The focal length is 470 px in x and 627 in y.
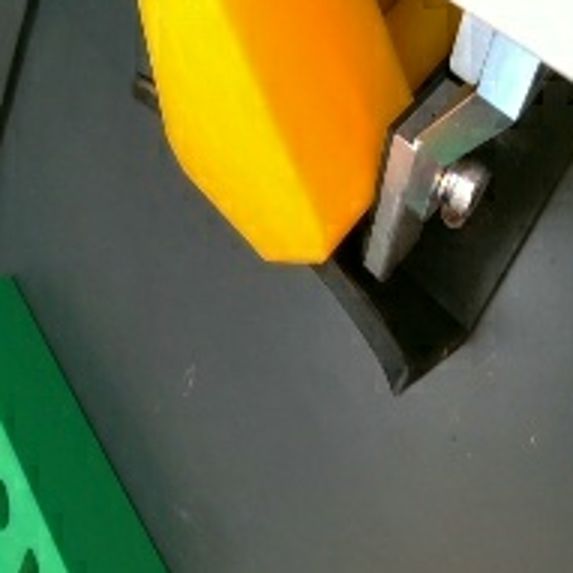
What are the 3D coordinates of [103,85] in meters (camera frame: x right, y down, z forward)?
(-0.115, -0.095, 0.287)

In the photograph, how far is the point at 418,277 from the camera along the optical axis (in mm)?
179

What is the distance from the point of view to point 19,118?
1.110 ft

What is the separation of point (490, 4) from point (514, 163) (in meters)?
0.104

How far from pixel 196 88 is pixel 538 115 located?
116mm

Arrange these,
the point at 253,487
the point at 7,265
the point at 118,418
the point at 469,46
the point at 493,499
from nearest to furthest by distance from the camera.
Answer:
the point at 469,46
the point at 493,499
the point at 253,487
the point at 118,418
the point at 7,265

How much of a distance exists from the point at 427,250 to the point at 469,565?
9.0 cm

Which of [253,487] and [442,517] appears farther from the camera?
[253,487]

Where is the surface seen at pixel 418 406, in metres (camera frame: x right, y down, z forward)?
(0.052, 0.035, 0.190)

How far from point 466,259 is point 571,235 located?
0.110 feet

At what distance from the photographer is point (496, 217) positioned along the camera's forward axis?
0.165m

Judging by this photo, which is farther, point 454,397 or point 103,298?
point 103,298

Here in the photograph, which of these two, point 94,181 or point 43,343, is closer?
point 94,181

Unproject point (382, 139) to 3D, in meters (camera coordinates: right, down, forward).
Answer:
(0.024, -0.028, 0.118)

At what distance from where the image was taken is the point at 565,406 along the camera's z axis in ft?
0.535

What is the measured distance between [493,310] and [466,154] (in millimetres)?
77

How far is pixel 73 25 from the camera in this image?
0.991ft

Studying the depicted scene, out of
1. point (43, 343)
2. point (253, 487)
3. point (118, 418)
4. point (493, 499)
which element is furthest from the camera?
point (43, 343)

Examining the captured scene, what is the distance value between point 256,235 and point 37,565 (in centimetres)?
22.9

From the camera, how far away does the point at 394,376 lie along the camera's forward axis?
11.8 cm

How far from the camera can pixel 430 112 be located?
0.107m

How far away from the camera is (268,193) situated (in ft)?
0.386

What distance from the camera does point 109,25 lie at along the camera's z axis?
28.3 centimetres
